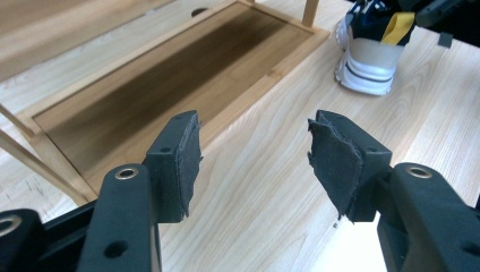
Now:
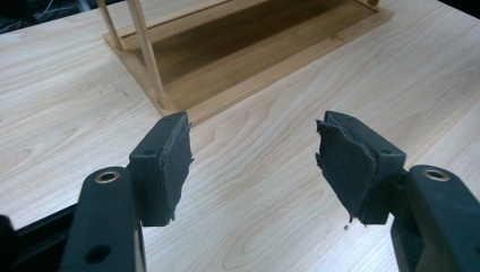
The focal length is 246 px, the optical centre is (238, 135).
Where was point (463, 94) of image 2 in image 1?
[409, 114]
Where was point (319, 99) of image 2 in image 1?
[263, 151]
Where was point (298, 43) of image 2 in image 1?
[234, 87]
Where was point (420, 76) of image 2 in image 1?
[365, 101]
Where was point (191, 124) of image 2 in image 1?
hidden
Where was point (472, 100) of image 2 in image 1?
[418, 120]
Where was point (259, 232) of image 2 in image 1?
out of view
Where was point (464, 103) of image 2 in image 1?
[411, 125]
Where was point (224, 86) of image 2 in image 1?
hidden
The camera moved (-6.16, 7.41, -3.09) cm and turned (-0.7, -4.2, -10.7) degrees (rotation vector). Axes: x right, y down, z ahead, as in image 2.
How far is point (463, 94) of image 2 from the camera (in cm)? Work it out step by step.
Match in image 1: (409, 114)
Lens distortion: small
With the camera's turn undone = (409, 114) rotated by (0.7, 4.2, 10.7) degrees = (439, 145)
Parallax in y = 145 - 94 = 51 px
Pixels from centre = 145 - 135 = 10 px
Depth = (focal length × move down - pixels from centre × move ahead) / parallax = (246 × 7.41 - 10 × (-3.09)) / 51 = (1822.86 - (-30.9)) / 51 = 1853.76 / 51 = 36.3 cm
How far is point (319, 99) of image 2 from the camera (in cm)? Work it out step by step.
Match in image 1: (263, 151)
Lens distortion: small
With the camera's turn undone = (263, 151) rotated by (0.7, 4.2, 10.7) degrees = (278, 154)
Parallax in y = 154 - 99 = 55 px
Pixels from centre = 154 - 135 = 19 px
Depth = (focal length × move down - pixels from centre × move ahead) / parallax = (246 × 7.41 - 19 × (-3.09)) / 55 = (1822.86 - (-58.71)) / 55 = 1881.57 / 55 = 34.2 cm
